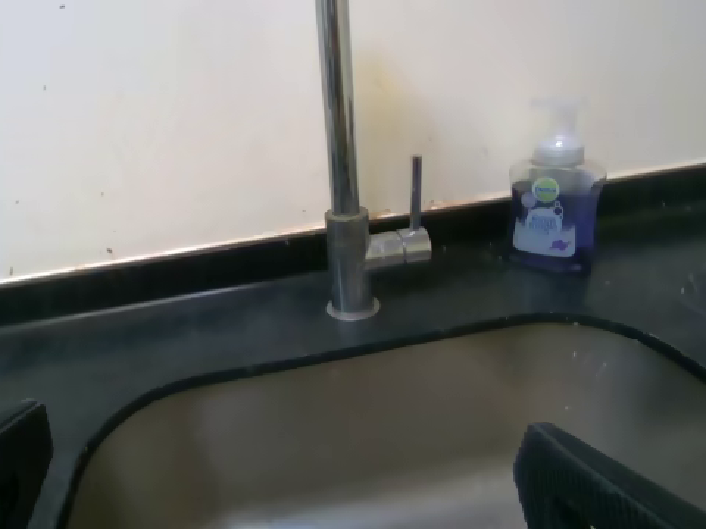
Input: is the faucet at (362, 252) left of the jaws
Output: No.
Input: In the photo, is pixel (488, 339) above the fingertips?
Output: Yes.
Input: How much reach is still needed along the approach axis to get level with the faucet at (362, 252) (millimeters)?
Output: Roughly 303 mm ahead of the tips.
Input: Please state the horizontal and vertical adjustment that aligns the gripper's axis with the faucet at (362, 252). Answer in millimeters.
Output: Go 63 mm to the right and 111 mm down.
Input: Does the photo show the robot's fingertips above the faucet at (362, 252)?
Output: No.
